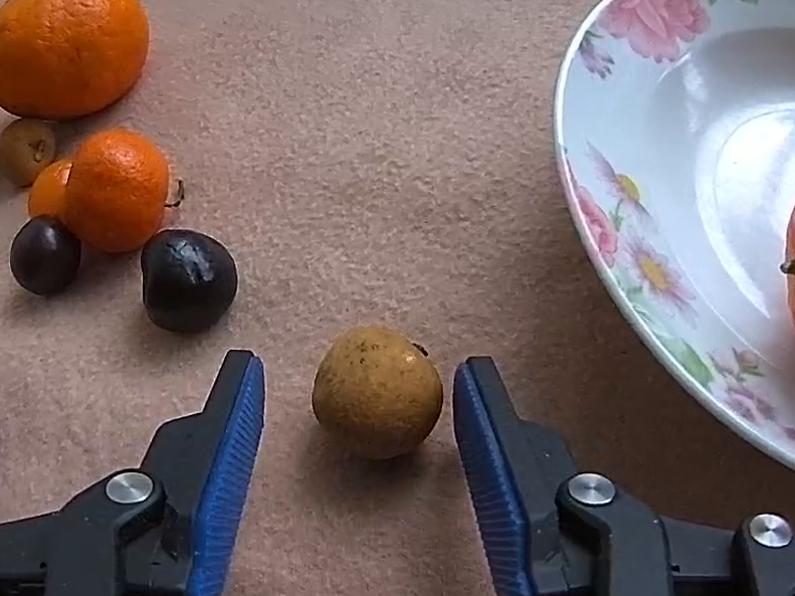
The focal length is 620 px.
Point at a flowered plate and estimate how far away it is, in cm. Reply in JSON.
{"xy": [648, 144], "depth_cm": 14.7}
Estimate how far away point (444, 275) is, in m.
0.156
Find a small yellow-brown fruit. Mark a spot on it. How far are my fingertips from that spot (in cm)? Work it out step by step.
Where the fingertips would meet: at (357, 385), depth ≈ 12.9 cm
Small yellow-brown fruit: at (377, 392), depth ≈ 11.5 cm
Forward = object depth − fingertip depth = 11.5 − 12.9 = -1.4 cm
Right of the fingertips ≈ 0.4 cm
Down from the fingertips ≈ -0.3 cm
Straight-line distance = √(forward² + right² + down²) = √((-1.4)² + 0.4² + (-0.3)²) = 1.5 cm
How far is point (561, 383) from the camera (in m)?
0.130
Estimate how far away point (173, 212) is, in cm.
19.2
